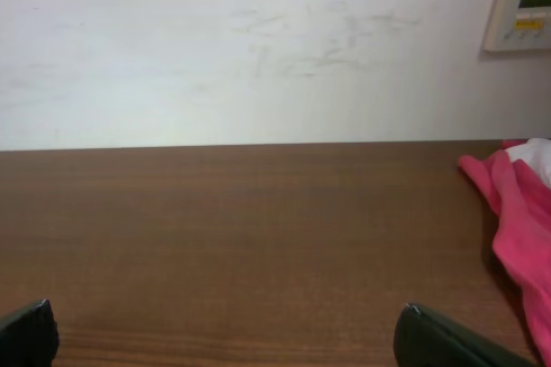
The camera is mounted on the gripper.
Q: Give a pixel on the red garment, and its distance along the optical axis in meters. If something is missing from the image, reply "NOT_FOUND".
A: (532, 249), 0.344m
